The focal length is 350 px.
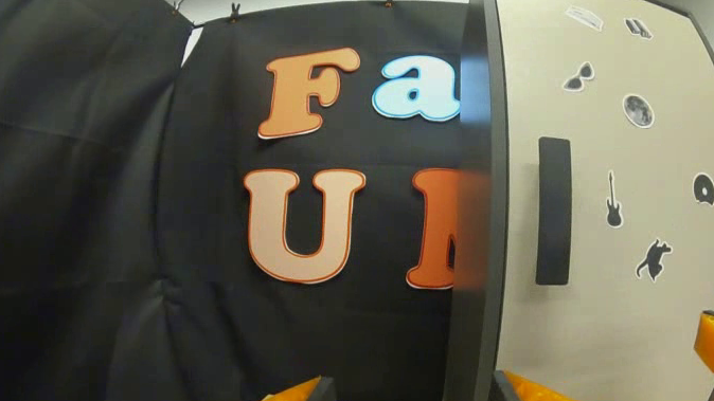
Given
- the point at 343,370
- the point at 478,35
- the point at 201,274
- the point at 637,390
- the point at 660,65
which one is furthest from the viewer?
the point at 201,274

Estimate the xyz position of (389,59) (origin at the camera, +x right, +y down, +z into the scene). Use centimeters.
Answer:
(7.6, -44.8, 87.0)

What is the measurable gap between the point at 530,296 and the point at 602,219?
0.364 feet

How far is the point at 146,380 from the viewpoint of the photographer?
62.5 centimetres

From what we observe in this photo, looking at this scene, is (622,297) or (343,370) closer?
(622,297)

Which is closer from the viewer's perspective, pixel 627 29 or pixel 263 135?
pixel 627 29

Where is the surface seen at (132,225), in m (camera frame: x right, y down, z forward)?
(-0.590, 0.058, 0.743)

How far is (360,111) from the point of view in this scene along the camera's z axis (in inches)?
32.93

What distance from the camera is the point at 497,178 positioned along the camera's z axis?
0.975 ft

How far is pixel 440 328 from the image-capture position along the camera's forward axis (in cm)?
67.9

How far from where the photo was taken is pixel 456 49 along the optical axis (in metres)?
0.86

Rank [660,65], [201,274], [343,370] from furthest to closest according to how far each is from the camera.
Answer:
[201,274] > [343,370] > [660,65]

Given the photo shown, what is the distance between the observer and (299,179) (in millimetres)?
819

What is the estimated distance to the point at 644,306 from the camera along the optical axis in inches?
9.31

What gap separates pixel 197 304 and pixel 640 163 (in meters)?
0.98

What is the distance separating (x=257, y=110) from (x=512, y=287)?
2.705 ft

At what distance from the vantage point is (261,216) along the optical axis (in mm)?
817

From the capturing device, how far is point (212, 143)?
0.88 metres

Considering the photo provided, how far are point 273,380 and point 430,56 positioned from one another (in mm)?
1086

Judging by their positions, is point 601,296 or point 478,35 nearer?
point 601,296

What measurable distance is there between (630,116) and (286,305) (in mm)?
786

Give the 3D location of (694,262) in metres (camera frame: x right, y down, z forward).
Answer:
(0.367, 0.069, 0.226)

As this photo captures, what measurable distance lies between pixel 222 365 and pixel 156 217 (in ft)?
1.64
